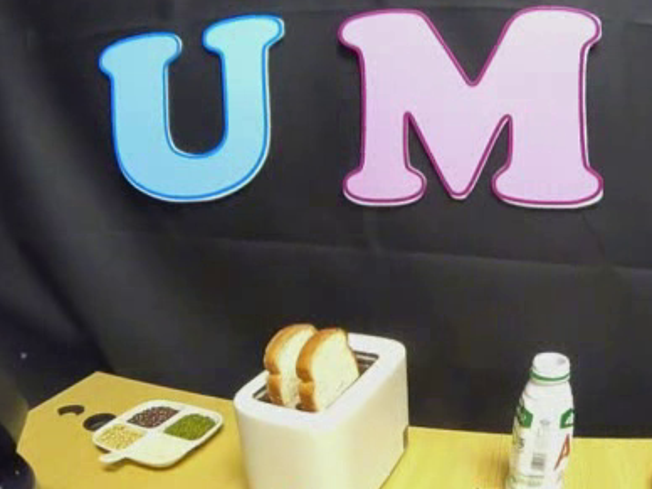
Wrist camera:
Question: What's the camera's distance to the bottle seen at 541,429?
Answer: That's 482 mm.

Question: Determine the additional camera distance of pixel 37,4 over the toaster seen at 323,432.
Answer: 401 mm farther.

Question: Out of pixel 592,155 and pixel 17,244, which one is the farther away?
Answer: Pixel 17,244 lies farther out.

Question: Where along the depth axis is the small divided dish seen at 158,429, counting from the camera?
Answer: The camera is 682 mm from the small divided dish seen at 158,429.

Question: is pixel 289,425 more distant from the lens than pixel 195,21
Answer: No.

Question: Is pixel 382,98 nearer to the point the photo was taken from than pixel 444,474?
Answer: No.

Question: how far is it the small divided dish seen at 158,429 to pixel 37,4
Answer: My estimate is 920 mm.

